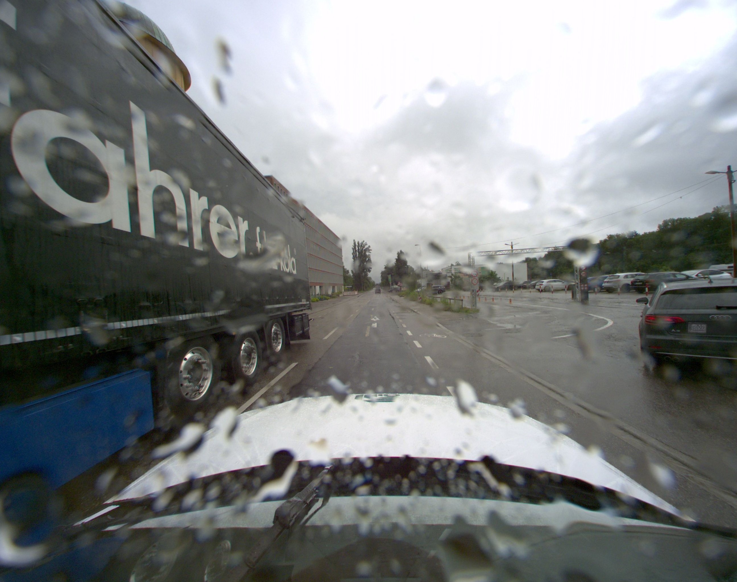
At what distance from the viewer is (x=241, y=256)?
13.6 feet

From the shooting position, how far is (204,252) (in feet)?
11.0

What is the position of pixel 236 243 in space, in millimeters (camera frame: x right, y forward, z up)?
(-2074, 4188, 683)

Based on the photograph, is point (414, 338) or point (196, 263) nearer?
point (196, 263)

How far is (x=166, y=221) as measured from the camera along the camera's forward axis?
9.24ft

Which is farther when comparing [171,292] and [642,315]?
[642,315]

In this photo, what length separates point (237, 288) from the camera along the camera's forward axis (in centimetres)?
416

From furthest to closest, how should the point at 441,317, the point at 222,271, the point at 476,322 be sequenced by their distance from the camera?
the point at 441,317 > the point at 476,322 > the point at 222,271

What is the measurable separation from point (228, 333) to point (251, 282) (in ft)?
3.29

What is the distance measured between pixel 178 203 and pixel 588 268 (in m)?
20.5

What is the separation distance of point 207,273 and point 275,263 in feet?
8.34

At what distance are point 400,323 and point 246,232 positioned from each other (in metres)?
8.68

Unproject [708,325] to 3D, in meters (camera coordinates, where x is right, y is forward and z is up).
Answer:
(4.79, 3.93, -0.51)

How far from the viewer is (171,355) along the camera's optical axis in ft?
8.63

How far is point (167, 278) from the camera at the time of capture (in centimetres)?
267

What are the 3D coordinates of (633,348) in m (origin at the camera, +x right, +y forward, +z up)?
(4.18, 4.44, -0.95)

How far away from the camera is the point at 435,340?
7.93 meters

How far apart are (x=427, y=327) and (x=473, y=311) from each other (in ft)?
18.4

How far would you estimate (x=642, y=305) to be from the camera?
4416 millimetres

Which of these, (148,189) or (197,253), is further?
(197,253)

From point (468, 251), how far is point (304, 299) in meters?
12.5

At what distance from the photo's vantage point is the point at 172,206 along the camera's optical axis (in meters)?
2.89

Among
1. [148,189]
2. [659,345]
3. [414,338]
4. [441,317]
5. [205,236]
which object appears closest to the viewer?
[148,189]
